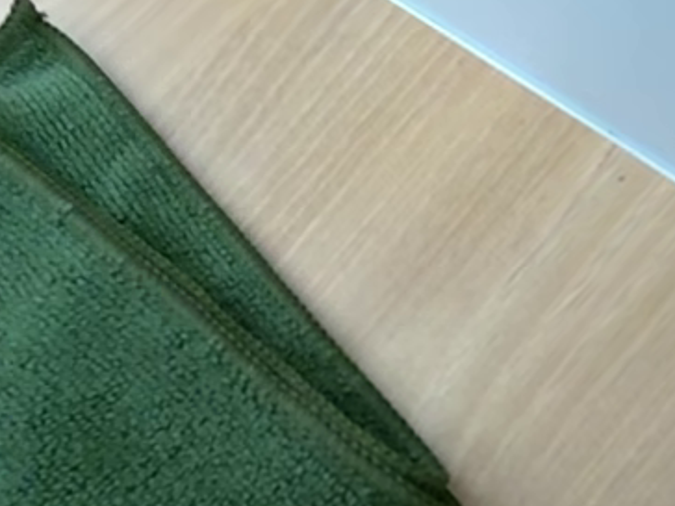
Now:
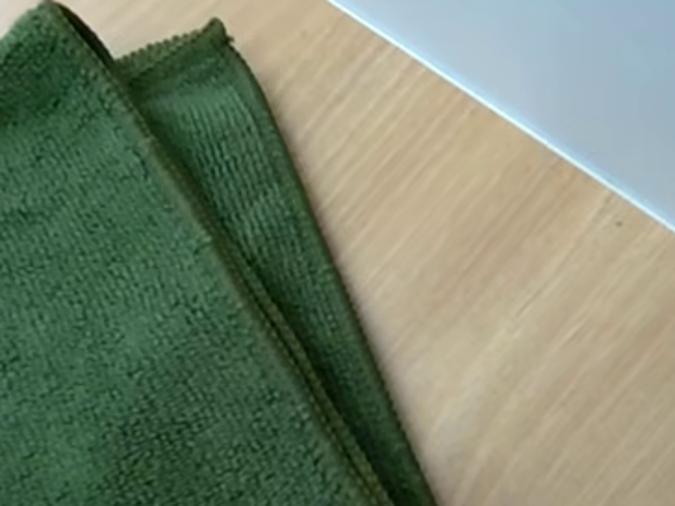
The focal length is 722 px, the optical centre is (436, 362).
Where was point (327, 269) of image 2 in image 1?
moved
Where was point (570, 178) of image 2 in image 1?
[567, 131]
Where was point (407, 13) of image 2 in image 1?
out of view
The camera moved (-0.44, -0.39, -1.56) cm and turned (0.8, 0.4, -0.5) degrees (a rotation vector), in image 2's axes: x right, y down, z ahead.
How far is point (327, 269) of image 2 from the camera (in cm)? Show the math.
Same point in image 1: it moved, so can't triangulate
Estimated depth ≈ 17.3 cm
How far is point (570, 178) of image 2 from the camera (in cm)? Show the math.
Same point in image 1: (567, 131)
Lens distortion: small
Without the rotation = (567, 131) rotated by (-0.8, -0.4, 0.5) degrees = (563, 143)
Disparity in y = 143 − 178 = -35 px
Pixels from centre = 143 − 362 = -219 px
Depth = (focal length × move down − pixels from centre × move ahead) / disparity = (722 × (-0.39) − (-219) × (-1.56)) / (-35) = (-281.58 − 341.64) / (-35) = -623.22 / (-35) = 17.8 cm
